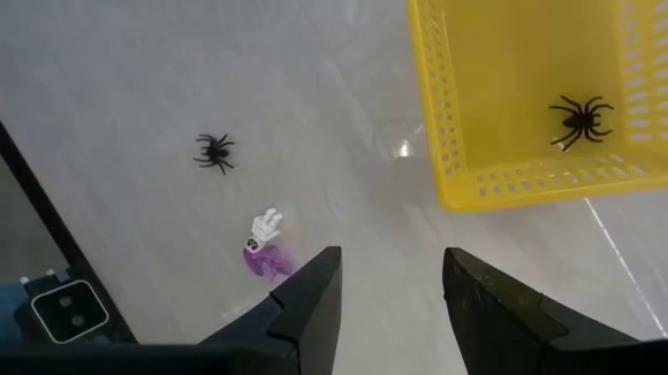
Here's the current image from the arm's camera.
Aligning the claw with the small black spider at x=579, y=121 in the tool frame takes 10.6 centimeters to the right and 2.7 centimeters up.
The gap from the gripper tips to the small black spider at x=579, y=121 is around 15.7 centimeters.
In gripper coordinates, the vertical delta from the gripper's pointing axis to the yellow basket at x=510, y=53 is 6.2 centimeters up.
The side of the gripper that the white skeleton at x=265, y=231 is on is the left.
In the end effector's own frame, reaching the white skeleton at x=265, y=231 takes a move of 8.2 centimeters to the left, 5.4 centimeters down and 14.4 centimeters forward.
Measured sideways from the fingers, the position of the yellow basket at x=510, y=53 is 7.0 centimeters to the right.
